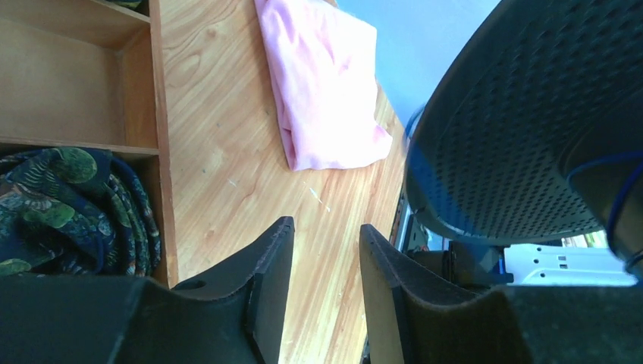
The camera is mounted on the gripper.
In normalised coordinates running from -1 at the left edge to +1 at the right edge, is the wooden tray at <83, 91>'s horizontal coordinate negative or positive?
negative

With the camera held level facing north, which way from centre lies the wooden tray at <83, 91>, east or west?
west

